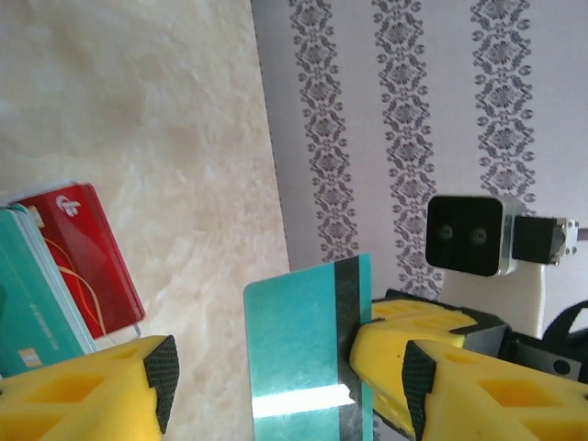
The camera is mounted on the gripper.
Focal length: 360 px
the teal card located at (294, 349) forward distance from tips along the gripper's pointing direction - 19 millimetres
